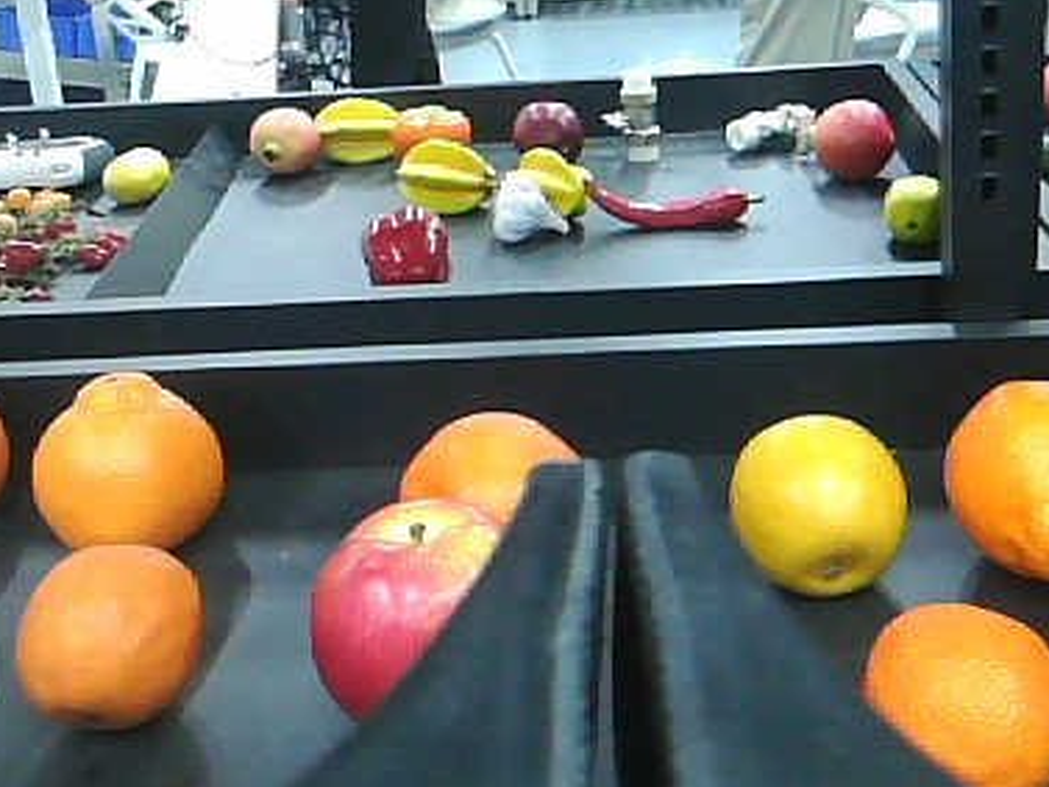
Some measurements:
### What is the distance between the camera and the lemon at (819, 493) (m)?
Approximately 0.649 meters.

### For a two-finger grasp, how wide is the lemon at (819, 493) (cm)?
About 8.2 centimeters, judging by the image.

